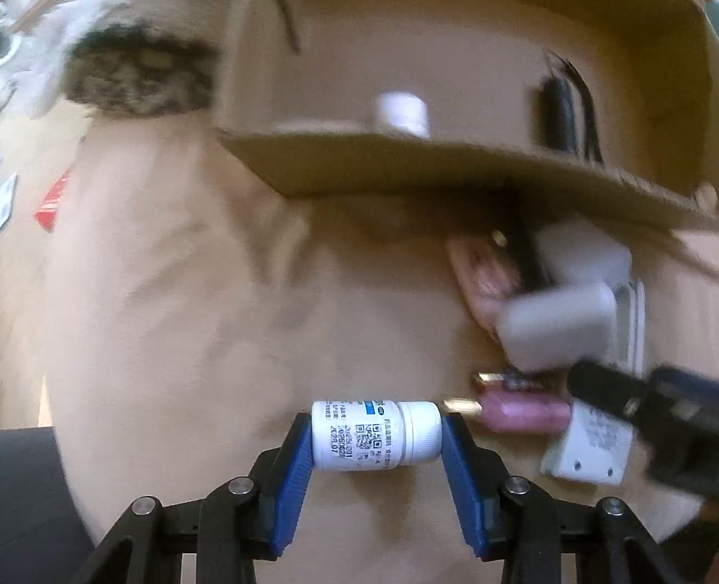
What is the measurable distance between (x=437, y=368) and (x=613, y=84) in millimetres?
255

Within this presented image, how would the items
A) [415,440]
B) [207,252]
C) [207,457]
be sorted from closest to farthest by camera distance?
[415,440], [207,457], [207,252]

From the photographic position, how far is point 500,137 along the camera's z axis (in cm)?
17.0

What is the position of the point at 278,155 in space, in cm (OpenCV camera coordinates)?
(-2.5, -4.2, 9.5)

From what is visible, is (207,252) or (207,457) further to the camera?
(207,252)

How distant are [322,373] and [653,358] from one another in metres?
0.20

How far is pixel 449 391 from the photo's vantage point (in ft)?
0.47

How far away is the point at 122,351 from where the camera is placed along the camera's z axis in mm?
142

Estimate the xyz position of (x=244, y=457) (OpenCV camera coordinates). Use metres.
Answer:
(-0.053, 0.072, 0.132)

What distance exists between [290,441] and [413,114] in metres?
0.15

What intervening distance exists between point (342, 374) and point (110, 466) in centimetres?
14.0

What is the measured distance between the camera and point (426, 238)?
0.16m

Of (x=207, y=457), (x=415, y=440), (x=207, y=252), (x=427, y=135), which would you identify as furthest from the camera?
(x=207, y=252)

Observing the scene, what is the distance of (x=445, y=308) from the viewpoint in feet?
0.50

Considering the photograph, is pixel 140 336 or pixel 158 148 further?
pixel 158 148

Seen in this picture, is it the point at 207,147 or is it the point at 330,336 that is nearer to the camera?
the point at 330,336

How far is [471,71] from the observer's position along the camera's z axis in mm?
168

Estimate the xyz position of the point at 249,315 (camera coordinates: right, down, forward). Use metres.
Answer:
(-0.050, 0.010, 0.148)

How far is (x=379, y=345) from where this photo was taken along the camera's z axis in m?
0.15

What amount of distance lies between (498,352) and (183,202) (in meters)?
0.18

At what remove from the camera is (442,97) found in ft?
0.55

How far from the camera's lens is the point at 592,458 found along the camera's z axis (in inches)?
4.55

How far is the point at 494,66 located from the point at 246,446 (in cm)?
25.3
